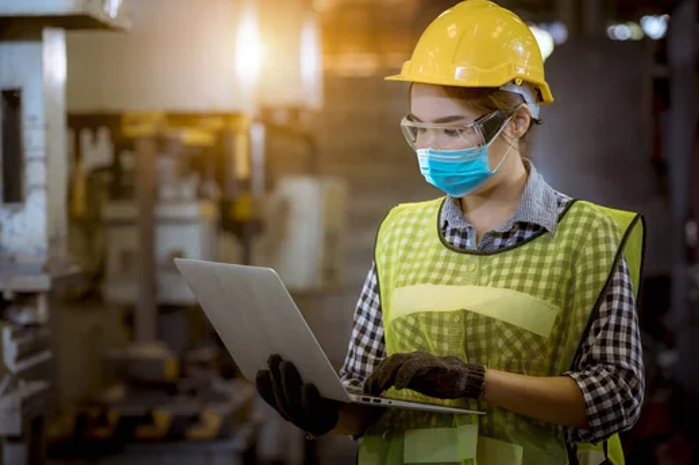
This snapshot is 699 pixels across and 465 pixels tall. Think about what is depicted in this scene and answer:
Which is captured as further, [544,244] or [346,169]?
[346,169]

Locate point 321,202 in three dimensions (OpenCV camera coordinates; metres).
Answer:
(-0.25, -0.27, 8.36)

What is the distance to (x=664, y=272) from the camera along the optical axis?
23.8ft

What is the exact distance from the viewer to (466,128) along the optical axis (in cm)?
234

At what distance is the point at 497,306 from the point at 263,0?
225 inches

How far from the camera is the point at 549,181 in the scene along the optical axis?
6983 mm

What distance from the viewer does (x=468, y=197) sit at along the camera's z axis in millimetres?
2471

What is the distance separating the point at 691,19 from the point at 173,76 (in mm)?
3527

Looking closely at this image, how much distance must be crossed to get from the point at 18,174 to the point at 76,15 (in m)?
0.68

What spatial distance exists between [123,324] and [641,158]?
4262mm

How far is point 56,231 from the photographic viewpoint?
3745 millimetres

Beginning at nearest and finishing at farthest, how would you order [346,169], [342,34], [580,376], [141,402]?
[580,376], [141,402], [346,169], [342,34]

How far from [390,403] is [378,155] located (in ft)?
31.3

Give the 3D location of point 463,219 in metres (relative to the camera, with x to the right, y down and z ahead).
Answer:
(0.30, -0.04, 2.45)

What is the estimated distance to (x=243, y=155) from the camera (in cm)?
672

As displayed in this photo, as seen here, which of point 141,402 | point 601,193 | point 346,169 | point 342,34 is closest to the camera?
point 141,402

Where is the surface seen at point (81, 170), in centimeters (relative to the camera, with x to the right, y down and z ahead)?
(-187, -43, 654)

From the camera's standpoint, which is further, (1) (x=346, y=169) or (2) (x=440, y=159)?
(1) (x=346, y=169)

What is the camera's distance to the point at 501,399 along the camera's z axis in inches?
85.3

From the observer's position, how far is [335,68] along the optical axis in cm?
1486

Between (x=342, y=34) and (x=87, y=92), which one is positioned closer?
(x=87, y=92)

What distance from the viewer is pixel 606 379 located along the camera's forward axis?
7.04 ft

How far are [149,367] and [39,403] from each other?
2064mm
